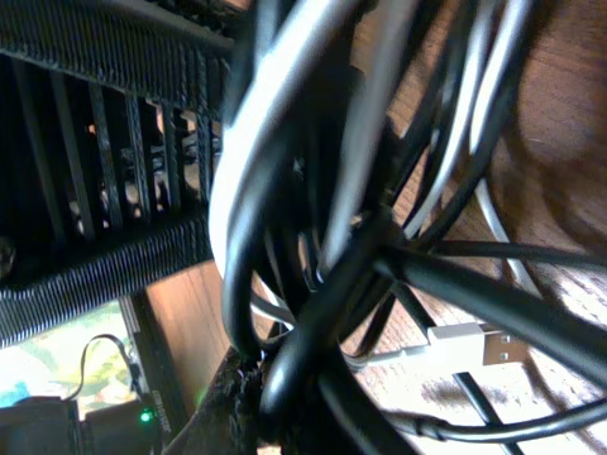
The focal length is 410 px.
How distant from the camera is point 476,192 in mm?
135

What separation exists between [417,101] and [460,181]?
35 mm

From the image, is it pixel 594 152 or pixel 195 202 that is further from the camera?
pixel 594 152

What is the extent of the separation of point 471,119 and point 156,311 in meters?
0.412

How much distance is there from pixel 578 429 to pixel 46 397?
406mm

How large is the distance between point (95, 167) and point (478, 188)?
0.364 feet

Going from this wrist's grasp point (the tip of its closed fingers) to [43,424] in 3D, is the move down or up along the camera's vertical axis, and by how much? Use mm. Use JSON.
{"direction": "down", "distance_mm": 140}

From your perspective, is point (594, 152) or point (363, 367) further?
point (363, 367)

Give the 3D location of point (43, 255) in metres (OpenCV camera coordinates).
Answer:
(-0.048, 0.005, 0.072)

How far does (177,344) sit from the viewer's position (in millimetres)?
401

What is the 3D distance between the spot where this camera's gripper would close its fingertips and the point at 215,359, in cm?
24.6

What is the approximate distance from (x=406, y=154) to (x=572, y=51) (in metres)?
0.052

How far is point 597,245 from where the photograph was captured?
0.111 metres

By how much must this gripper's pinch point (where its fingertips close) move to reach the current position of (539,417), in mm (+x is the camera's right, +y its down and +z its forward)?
(75, 19, 26)

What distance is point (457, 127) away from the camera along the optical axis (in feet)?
0.442

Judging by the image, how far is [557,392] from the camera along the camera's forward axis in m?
0.121

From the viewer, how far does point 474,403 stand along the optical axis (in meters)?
0.134

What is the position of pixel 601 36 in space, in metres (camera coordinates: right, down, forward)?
(0.072, -0.047, 0.107)

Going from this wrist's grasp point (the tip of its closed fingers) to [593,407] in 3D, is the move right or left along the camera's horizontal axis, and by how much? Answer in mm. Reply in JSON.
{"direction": "right", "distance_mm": 82}

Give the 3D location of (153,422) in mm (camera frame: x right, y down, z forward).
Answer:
(-141, 185, 374)

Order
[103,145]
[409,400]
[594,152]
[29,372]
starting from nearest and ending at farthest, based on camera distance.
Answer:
[103,145] → [594,152] → [409,400] → [29,372]

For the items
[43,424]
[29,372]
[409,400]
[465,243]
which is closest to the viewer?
[465,243]

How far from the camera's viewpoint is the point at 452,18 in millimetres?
135

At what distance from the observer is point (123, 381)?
1.440 feet

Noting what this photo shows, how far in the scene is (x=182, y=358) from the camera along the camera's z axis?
38.8 centimetres

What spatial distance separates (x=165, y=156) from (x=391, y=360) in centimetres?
11.8
